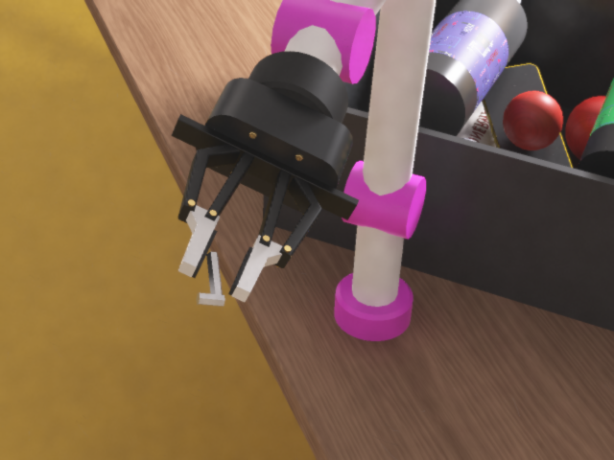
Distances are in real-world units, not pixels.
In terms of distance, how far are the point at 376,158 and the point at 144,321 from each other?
1201 mm

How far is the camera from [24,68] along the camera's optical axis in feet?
9.479

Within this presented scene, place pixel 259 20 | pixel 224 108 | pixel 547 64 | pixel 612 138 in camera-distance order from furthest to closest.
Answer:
pixel 259 20 → pixel 547 64 → pixel 612 138 → pixel 224 108

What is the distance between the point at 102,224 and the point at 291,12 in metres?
1.578

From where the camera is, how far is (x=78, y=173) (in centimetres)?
255.9

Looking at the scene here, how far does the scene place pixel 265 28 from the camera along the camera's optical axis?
1.684 metres

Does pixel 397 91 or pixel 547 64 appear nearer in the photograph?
pixel 397 91

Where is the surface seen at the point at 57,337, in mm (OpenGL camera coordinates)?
(-446, -193, -2161)

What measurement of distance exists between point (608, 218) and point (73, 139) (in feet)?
5.655

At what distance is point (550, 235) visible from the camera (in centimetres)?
118.3

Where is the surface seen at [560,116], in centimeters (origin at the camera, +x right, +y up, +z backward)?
(27.5, 12.3, -131.4)

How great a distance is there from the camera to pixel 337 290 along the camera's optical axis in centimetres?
119.8

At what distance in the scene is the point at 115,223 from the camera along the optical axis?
2.429 meters

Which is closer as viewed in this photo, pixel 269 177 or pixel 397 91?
pixel 269 177

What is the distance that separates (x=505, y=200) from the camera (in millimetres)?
1182

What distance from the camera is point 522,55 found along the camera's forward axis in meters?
1.529

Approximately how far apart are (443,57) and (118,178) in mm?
1428

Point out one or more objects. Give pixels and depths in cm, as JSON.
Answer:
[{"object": "bottle", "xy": [468, 59], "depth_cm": 124.4}]
